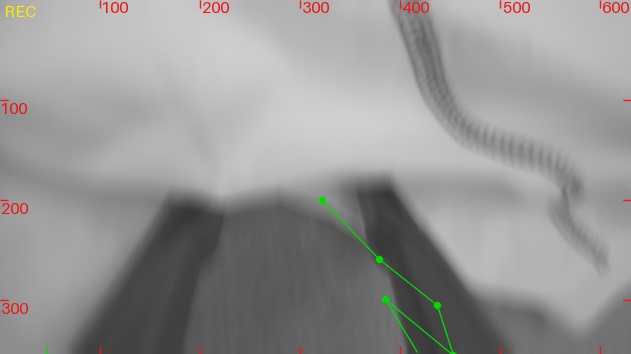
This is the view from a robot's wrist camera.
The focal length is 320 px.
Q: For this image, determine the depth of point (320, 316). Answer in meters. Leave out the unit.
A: 0.093
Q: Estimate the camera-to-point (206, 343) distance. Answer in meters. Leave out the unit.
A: 0.082
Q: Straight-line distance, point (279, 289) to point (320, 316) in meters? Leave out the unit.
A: 0.015
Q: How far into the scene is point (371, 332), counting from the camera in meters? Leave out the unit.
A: 0.099
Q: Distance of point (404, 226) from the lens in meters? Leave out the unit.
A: 0.079
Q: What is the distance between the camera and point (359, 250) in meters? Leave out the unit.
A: 0.098
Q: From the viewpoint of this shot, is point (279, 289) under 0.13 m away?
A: Yes
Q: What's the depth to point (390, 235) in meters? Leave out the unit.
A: 0.080
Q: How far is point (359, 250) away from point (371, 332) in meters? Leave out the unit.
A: 0.024
